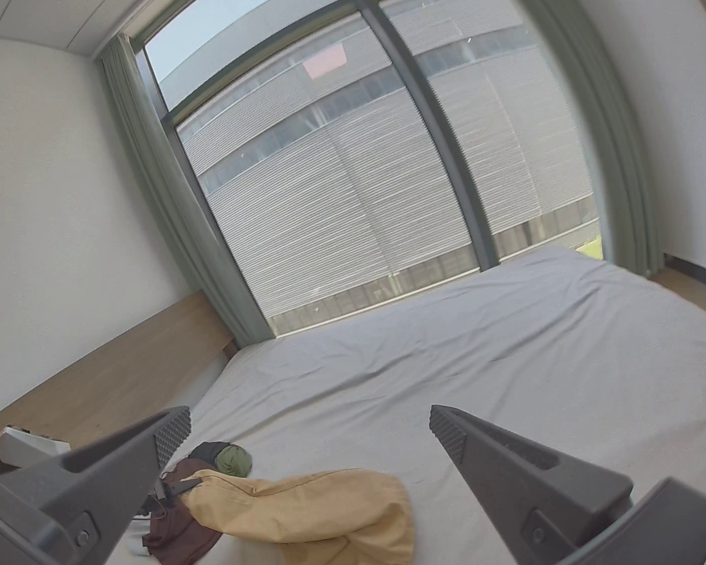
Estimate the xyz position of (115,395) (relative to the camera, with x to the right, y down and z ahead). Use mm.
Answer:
(-950, 479, 736)

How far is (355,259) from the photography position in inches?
59.19

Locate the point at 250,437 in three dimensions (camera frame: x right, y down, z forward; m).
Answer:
(-0.326, 0.526, 0.744)

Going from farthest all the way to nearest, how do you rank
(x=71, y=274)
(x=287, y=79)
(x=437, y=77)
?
(x=287, y=79) → (x=437, y=77) → (x=71, y=274)

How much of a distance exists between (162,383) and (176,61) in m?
2.143

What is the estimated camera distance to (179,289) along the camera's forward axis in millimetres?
1392

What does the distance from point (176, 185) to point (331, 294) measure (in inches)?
45.45

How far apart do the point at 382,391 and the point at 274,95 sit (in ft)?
5.279

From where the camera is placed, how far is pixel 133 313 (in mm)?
1013

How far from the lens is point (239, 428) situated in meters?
0.802

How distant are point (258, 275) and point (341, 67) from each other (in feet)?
4.443

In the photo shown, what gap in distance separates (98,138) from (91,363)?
1.394 m

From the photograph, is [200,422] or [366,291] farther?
[366,291]

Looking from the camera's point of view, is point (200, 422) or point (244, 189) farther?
point (244, 189)

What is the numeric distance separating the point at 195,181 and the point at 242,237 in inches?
20.11

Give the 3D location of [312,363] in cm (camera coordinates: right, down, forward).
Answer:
(-17.3, 35.8, 110.9)

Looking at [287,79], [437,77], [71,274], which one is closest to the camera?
[71,274]

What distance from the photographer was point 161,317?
1123 millimetres

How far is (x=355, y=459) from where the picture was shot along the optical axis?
566 millimetres

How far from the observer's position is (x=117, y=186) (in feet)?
3.623

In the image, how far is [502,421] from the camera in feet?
1.670

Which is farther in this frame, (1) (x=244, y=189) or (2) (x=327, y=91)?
(1) (x=244, y=189)

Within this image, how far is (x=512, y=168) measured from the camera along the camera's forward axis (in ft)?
3.869
